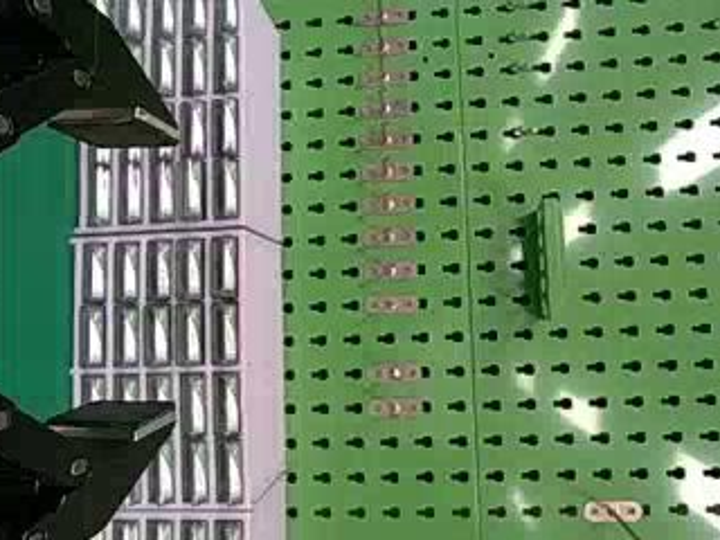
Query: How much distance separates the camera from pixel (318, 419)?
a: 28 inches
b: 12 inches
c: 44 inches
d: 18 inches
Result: a
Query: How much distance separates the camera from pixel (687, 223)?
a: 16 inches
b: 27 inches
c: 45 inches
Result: b
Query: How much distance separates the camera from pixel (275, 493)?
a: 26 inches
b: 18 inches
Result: a
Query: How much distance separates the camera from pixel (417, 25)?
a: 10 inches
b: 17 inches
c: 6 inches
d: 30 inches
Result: d
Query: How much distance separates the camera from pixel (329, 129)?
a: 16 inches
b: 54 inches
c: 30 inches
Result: c
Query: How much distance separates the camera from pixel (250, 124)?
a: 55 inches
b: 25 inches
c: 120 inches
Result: b
